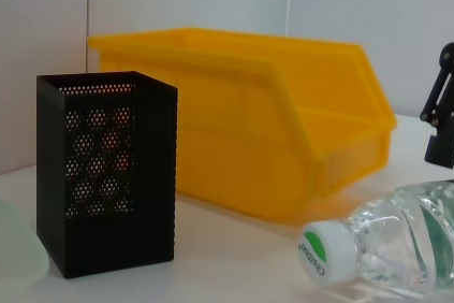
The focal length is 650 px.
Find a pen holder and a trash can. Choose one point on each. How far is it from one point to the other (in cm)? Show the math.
Pen holder: at (106, 171), depth ≈ 37.7 cm
Trash can: at (255, 128), depth ≈ 45.1 cm
Gap in the image plane ≈ 10.0 cm
Depth gap = 45.1 - 37.7 = 7.4 cm
Straight-line distance = √(gap in the image plane² + depth gap²) = √(10.0² + 7.4²) = 12.4 cm
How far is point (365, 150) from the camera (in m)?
0.483
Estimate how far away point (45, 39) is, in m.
0.570
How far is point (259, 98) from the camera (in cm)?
44.5
